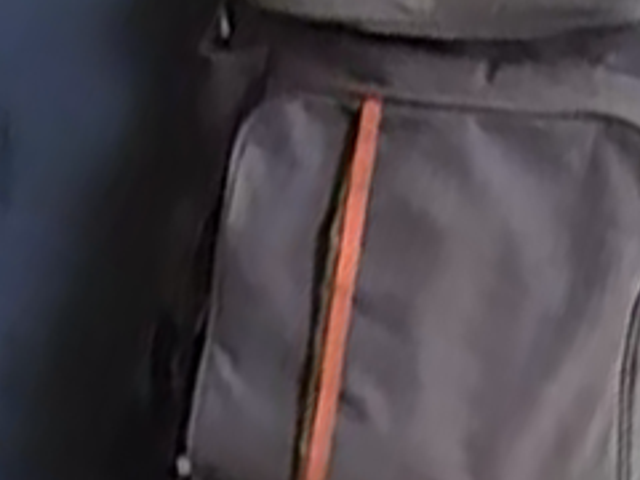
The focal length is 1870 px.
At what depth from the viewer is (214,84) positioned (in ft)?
3.48

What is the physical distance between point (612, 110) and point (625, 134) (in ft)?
0.17

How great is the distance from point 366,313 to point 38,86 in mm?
296

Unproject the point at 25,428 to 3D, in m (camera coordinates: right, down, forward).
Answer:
(-0.179, 0.114, 1.159)

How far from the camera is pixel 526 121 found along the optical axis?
0.97 meters

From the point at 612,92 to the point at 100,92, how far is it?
0.32 meters

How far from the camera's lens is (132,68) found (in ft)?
3.67

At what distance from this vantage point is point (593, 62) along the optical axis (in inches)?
39.08

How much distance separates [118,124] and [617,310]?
33.3cm

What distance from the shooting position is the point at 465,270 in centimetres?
96.9

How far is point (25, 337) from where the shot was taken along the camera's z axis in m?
1.16

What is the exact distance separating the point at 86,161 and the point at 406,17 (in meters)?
0.24

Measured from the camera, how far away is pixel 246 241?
992 millimetres

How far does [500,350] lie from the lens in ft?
3.19

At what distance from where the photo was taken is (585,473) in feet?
3.20

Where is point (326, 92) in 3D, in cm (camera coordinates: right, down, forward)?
(0.4, -7.9, 100.2)

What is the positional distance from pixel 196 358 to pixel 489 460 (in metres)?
0.17

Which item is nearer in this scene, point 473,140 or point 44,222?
point 473,140

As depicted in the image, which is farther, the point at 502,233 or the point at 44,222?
the point at 44,222

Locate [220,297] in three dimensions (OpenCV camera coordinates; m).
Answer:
(-0.053, 0.030, 1.000)
